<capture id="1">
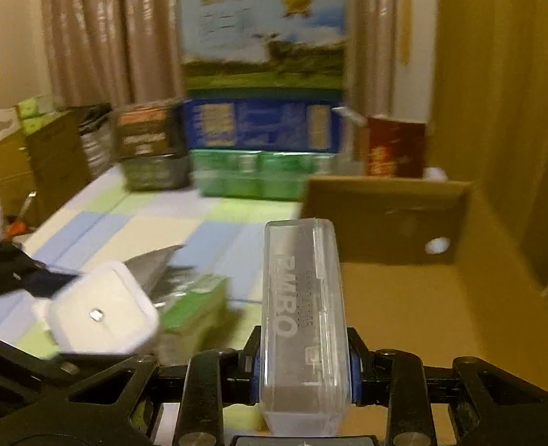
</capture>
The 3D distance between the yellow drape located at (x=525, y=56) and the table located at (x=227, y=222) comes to 26.8 inches.
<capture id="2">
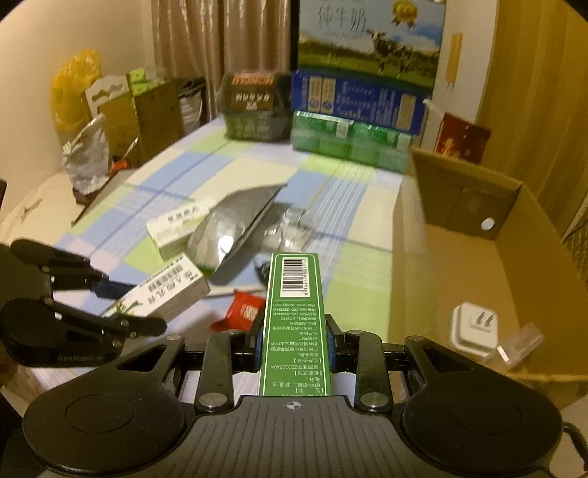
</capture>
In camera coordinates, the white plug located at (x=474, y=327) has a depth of 10.0 inches.
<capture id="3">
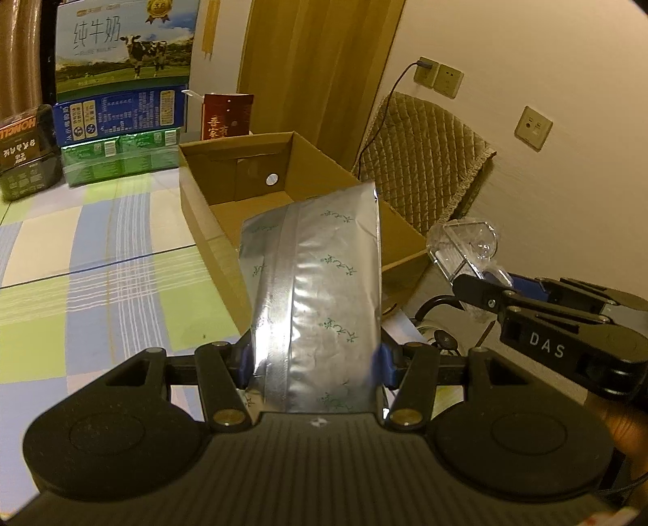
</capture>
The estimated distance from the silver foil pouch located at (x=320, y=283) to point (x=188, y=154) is 16.0 inches.
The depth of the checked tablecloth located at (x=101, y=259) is 14.9 inches.
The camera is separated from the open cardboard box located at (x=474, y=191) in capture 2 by 13.9 inches.
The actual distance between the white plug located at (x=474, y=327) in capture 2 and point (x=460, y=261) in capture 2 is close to 5.6 inches.
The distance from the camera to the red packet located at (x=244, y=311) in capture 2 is 11.1 inches.
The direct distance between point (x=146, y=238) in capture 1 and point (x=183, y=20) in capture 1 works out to 14.3 inches.
